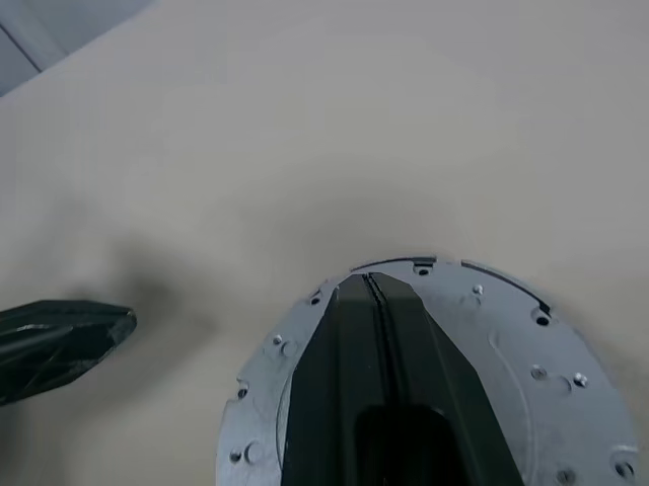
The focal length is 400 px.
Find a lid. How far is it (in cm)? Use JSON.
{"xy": [527, 375], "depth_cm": 8.8}
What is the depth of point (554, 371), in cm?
8.8
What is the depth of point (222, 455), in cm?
9.4
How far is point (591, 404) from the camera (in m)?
0.081
